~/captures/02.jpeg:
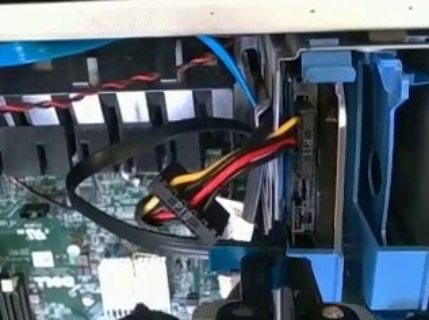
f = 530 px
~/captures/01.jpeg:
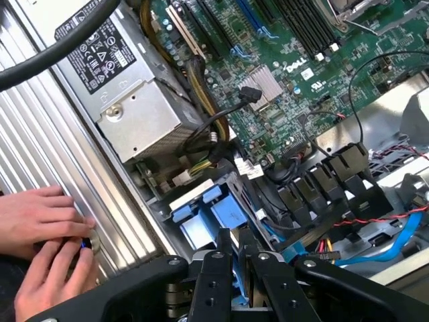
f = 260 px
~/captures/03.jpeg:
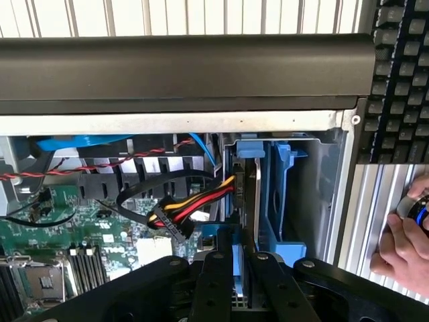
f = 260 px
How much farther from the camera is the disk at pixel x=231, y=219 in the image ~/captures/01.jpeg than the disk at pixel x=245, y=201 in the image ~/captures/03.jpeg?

4.9 cm

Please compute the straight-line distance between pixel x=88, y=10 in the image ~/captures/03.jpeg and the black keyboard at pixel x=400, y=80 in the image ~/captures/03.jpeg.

Approx. 33.3 cm

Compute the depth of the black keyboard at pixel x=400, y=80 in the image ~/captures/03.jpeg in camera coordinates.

Approx. 26.7 cm

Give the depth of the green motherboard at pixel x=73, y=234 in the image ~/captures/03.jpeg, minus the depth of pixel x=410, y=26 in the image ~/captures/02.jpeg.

19.1 cm

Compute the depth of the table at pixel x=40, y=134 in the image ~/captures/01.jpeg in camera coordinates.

Approx. 42.1 cm

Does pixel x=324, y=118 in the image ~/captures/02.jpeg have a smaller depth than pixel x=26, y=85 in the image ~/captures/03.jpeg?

No

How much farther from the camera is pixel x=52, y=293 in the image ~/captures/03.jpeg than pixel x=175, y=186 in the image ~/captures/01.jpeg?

9.1 cm

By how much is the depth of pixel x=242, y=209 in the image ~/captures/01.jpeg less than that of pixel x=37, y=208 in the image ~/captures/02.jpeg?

11.2 cm

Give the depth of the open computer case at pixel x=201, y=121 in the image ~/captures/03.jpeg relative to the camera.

Approx. 14.0 cm

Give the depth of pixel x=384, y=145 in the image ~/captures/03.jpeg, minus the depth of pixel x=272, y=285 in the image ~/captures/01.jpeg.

20.3 cm

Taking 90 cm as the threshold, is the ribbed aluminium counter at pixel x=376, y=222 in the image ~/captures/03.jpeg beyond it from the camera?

No

